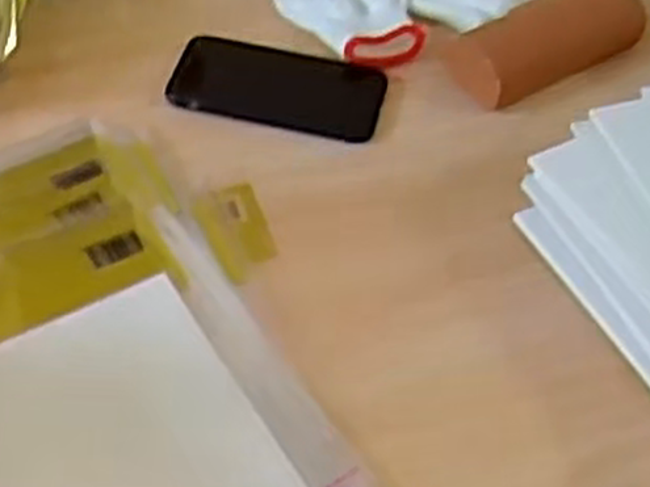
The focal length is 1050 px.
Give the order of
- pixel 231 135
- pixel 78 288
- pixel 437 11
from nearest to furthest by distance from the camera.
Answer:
pixel 78 288 < pixel 231 135 < pixel 437 11

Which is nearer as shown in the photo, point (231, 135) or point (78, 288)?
point (78, 288)

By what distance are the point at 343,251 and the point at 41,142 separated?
217mm

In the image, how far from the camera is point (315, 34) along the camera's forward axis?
0.772 m

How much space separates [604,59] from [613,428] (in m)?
0.300

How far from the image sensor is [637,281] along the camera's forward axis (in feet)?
1.994

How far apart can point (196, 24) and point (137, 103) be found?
0.107 metres

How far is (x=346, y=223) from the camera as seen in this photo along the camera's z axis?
0.667 metres

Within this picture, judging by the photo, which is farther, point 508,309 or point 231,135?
point 231,135

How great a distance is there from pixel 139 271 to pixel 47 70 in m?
0.198

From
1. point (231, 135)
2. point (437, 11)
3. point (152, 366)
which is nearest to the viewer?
point (152, 366)

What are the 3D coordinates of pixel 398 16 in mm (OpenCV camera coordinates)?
(55, -170, 783)

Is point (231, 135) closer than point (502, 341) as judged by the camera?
No

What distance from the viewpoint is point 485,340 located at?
2.042 ft

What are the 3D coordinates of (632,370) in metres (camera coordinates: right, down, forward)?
(0.176, 0.073, 0.612)

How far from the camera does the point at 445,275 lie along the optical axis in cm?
64.8

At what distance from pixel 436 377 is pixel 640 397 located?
0.379ft

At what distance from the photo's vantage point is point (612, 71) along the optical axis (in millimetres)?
769

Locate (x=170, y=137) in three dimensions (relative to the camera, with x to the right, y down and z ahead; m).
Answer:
(-0.105, -0.072, 0.701)

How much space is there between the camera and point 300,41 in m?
0.775

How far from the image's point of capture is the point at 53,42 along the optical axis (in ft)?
2.525

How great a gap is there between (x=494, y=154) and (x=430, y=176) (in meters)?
0.048

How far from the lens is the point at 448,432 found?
0.581 meters
